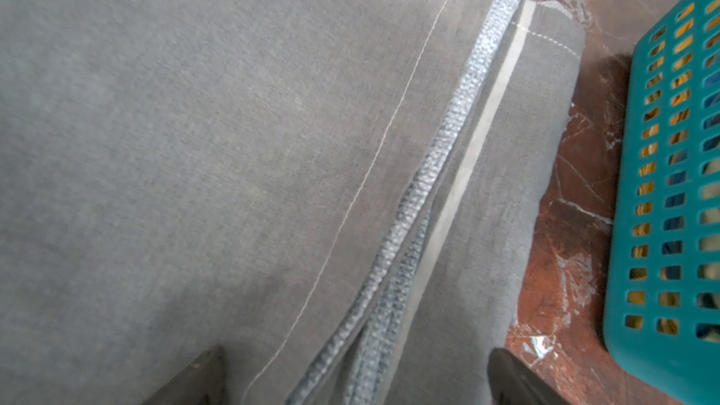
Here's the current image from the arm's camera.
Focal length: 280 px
Aligning the fingers with the grey folded cloth at 153,154, as seen in the wrist camera, takes a vertical move of 6.1cm up.
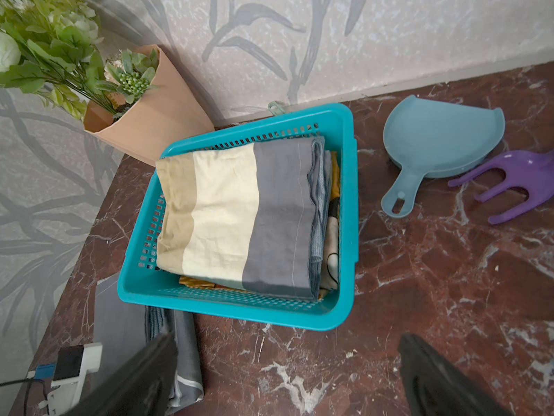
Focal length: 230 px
Aligning the fingers with the blue scoop at 439,140, as seen in the wrist camera, takes a vertical move of 1.8cm up.
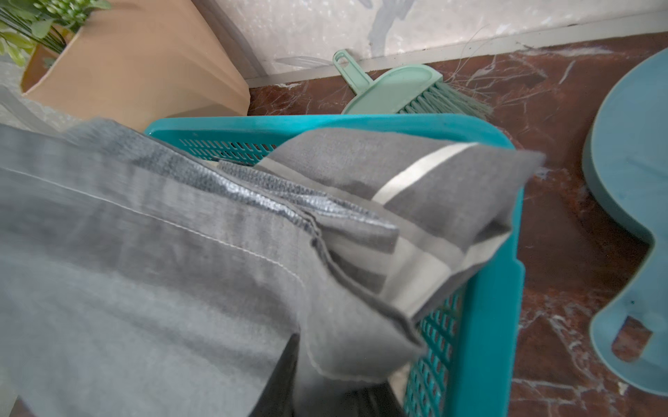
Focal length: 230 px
Aligning the fingers with the green hand brush at 394,89, as seen in the wrist camera, takes a vertical move of 8.3cm up.
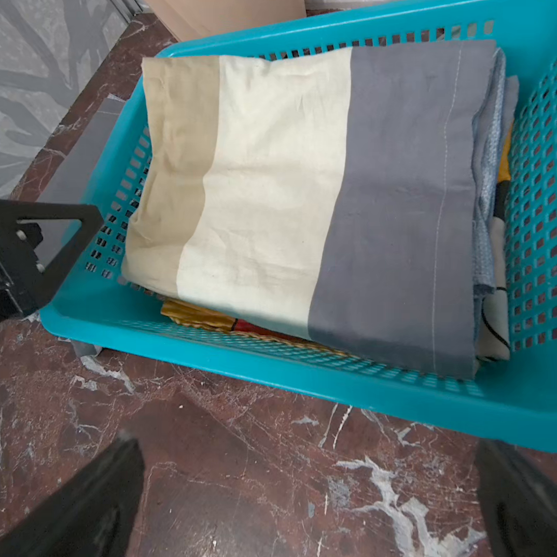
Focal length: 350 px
Aligning the fingers with the folded pillowcase at 306,182, as seen in the wrist camera, takes a vertical move of 0.9cm up.
